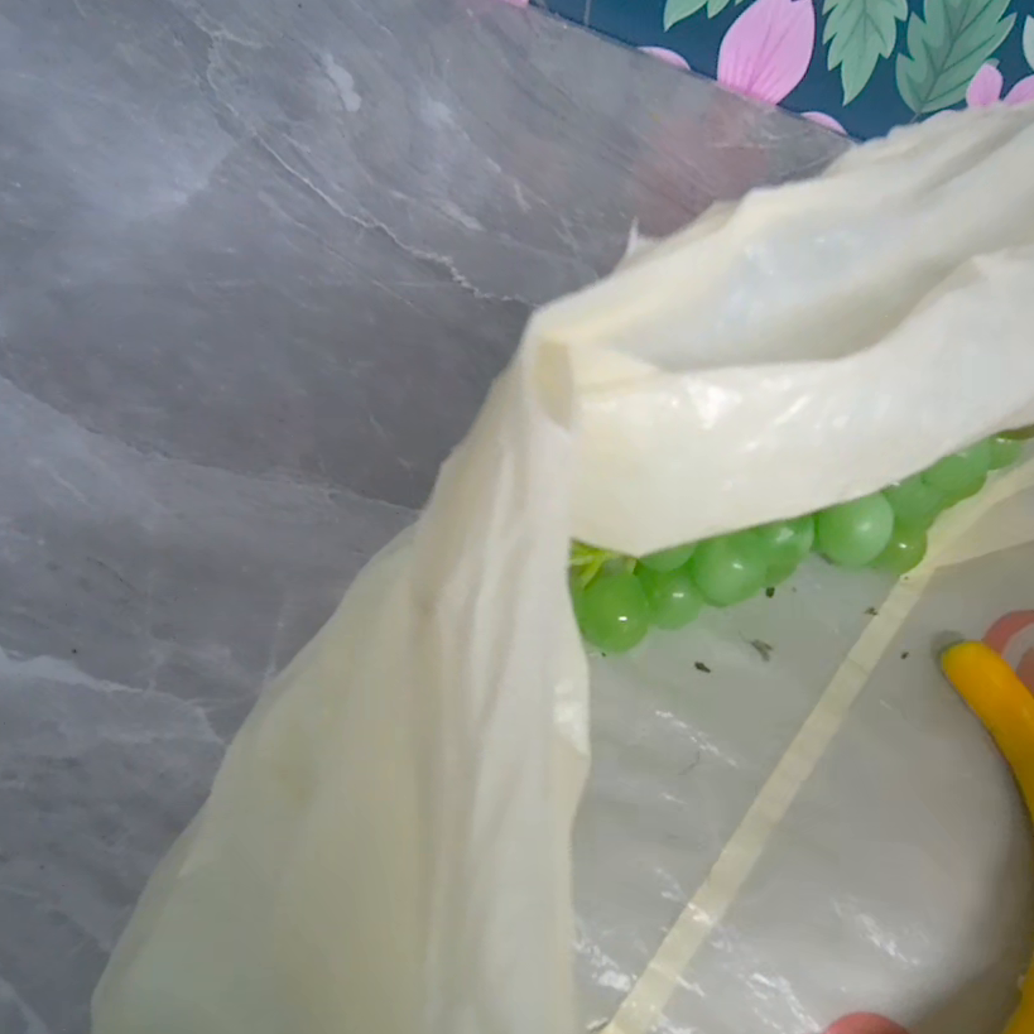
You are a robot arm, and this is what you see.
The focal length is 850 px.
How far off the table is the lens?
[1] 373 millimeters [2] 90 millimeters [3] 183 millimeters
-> 3
